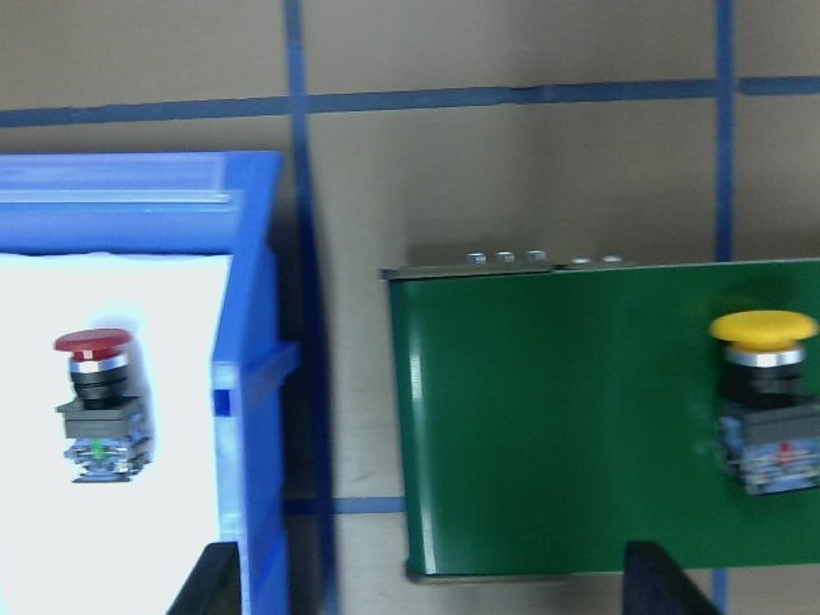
Query: Cutting a strip off one side of this photo to lose the yellow cap at [755, 331] but keep the red button at [101, 342], which side should I cut, left or right?
[1] left [2] right
Result: 2
Query: Taking x to grow rightward, would the offset dx = x_centre - x_object for the yellow cap at [755, 331] be positive or negative?
[1] positive [2] negative
Result: 2
Query: If the photo were mistakenly rotated 180 degrees and then flipped left-to-right, which side of centre would the red button at [101, 342] be on, right or left?
[1] left [2] right
Result: 1
